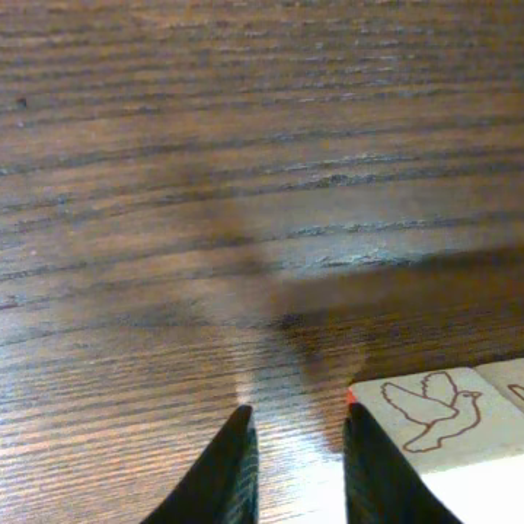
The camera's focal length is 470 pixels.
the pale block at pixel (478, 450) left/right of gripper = right
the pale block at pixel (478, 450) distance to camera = 0.082 meters
